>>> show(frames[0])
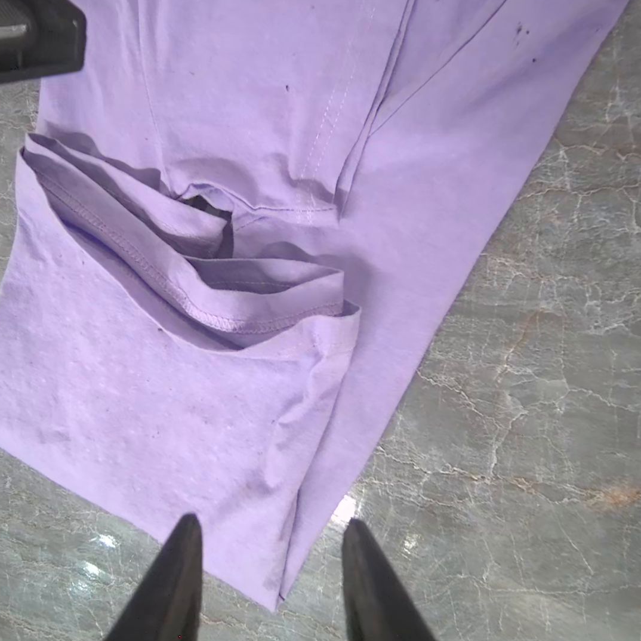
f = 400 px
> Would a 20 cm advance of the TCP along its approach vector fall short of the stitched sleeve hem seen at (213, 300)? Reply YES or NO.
NO
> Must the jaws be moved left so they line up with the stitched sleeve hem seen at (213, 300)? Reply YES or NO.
YES
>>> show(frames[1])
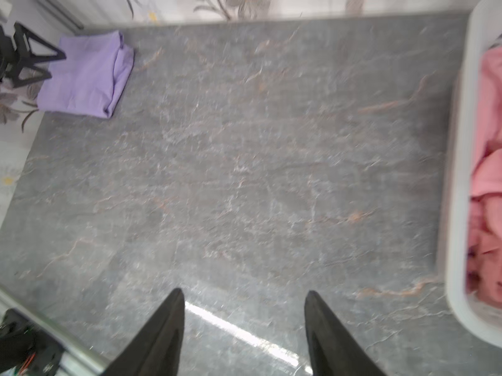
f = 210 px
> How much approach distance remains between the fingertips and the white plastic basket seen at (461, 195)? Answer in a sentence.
Depth-wise, along the approach, the white plastic basket seen at (461, 195) lies in front of the fingers by 11.9 cm.
